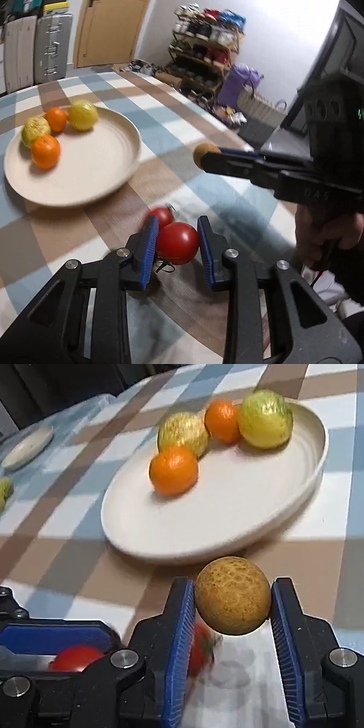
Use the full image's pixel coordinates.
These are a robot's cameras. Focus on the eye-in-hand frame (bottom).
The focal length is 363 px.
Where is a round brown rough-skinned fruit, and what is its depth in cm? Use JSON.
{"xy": [232, 595], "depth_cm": 11.4}
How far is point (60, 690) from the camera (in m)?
0.069
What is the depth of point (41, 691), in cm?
6.8
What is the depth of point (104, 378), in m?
2.498
